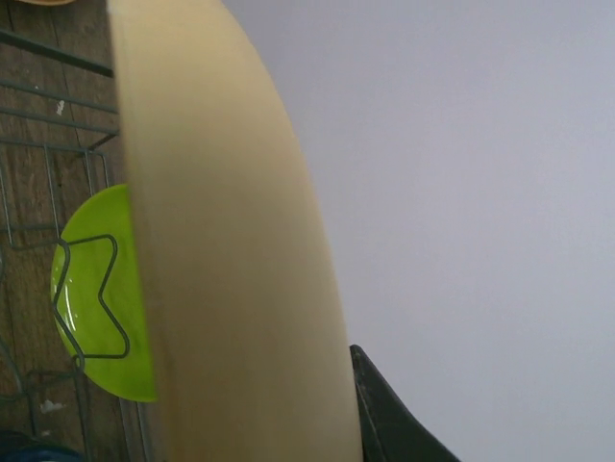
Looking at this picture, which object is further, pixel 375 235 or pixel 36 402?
pixel 375 235

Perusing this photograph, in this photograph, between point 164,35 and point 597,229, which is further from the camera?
point 597,229

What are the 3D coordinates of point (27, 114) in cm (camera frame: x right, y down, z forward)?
(-21.1, -8.8, 28.0)

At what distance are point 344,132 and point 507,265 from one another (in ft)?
0.745

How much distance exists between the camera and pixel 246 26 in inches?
19.41

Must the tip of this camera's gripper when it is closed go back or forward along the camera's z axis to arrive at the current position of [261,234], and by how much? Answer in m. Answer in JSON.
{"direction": "back", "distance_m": 0.031}

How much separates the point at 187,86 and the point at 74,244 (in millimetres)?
255

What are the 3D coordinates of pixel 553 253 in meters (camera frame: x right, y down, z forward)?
(0.234, 0.021, 0.350)

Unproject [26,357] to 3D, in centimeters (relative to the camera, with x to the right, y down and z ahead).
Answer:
(-19.6, 8.9, 26.0)

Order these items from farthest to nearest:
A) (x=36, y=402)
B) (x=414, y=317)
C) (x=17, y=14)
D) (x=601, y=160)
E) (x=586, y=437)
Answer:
(x=414, y=317), (x=601, y=160), (x=17, y=14), (x=36, y=402), (x=586, y=437)

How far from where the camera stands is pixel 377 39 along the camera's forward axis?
409 millimetres

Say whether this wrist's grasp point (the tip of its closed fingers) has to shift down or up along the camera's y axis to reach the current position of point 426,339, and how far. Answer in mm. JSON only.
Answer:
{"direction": "down", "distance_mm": 87}

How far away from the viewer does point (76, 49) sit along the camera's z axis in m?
0.326

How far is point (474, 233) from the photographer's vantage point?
0.383 meters

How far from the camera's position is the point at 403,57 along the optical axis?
0.398 metres

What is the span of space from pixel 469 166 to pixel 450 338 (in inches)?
7.25

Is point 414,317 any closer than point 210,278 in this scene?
No

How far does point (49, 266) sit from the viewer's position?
0.281 meters

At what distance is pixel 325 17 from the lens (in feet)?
1.430

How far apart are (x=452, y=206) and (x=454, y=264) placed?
6.1 cm

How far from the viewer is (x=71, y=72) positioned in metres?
0.318

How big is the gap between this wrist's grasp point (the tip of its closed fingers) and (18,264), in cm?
26.7

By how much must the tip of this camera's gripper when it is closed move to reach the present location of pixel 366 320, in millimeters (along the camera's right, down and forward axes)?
(72, 74, 360)

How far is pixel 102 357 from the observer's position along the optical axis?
26.6 cm

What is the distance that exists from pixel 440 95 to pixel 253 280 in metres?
0.383

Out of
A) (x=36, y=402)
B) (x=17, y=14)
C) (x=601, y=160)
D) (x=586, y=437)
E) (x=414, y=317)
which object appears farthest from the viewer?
(x=414, y=317)

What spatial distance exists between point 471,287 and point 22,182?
1.348 feet
